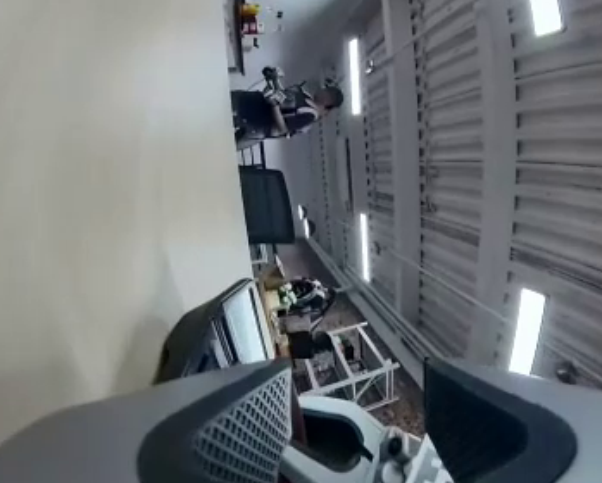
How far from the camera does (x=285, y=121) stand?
2014mm

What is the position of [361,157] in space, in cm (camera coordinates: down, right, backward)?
(-151.6, 105.0, -445.9)

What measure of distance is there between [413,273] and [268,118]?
305.7 centimetres

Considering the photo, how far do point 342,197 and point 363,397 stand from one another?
3.325m

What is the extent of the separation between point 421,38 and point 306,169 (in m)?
2.928

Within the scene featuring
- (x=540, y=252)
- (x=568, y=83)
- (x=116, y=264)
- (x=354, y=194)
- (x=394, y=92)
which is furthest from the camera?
(x=354, y=194)

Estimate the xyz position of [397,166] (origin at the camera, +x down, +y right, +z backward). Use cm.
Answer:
(-104.7, 130.4, -332.8)

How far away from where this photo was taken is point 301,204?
16.668ft

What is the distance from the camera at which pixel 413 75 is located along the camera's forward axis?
2946 millimetres

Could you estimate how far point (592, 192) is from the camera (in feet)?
3.692

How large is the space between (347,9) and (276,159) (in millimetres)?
3045

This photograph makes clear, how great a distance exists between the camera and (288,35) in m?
4.139

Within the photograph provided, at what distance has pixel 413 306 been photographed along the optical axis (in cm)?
391.1

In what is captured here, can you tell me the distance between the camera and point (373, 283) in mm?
4875

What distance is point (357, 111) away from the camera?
3744 millimetres

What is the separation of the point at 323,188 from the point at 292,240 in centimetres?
363.4

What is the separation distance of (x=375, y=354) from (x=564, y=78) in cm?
350.8

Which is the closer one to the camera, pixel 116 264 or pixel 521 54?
pixel 116 264

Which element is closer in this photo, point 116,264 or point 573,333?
point 116,264

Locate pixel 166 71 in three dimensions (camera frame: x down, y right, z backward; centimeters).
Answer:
(-15.3, -13.0, -21.0)

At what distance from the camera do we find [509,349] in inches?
83.70

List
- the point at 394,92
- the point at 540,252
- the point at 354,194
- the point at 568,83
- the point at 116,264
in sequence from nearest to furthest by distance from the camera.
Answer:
the point at 116,264, the point at 568,83, the point at 540,252, the point at 394,92, the point at 354,194
